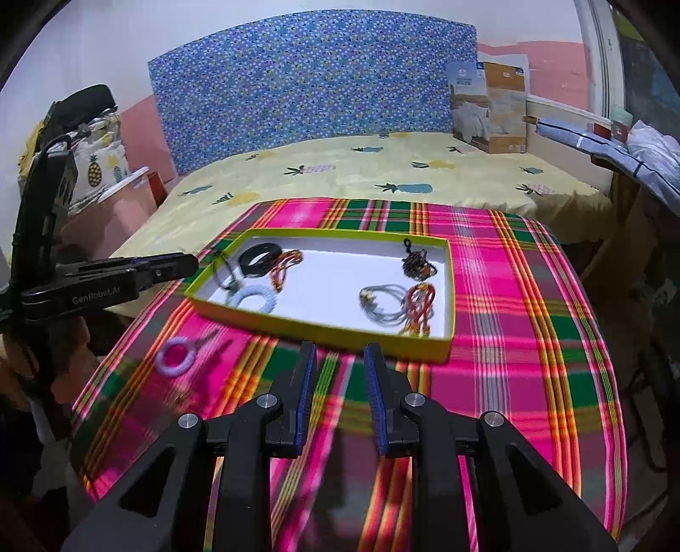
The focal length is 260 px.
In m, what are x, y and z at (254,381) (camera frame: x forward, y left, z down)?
(0.210, 0.074, 0.085)

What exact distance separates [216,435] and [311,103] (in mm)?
1517

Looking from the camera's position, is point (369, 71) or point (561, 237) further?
point (369, 71)

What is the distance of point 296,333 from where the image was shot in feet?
0.757

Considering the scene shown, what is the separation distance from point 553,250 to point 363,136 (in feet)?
4.182

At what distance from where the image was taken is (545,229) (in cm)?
33.6

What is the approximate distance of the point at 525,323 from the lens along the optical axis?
0.217 metres

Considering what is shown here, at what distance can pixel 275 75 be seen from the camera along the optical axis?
1.032 metres

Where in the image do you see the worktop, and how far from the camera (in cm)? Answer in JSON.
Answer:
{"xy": [531, 340], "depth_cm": 20.1}

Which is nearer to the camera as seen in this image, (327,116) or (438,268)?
(438,268)

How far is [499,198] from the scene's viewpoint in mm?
613

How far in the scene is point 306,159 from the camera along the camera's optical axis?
107.8 cm

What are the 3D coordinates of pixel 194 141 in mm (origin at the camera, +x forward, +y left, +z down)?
(1180, 830, -832)

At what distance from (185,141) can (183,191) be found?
0.454m

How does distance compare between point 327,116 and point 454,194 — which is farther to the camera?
point 327,116

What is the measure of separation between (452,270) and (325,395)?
0.551 ft

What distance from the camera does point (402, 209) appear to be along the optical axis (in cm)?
42.3

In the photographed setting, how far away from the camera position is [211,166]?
1.223 m
